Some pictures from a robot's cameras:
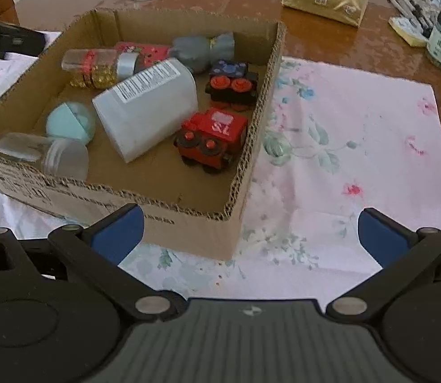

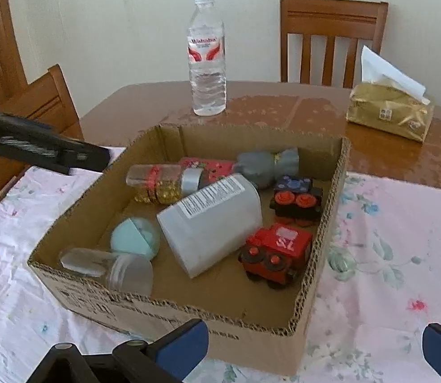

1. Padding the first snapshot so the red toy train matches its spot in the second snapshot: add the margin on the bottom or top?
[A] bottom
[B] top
[B]
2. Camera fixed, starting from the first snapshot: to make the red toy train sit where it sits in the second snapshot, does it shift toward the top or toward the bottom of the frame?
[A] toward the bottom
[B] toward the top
[A]
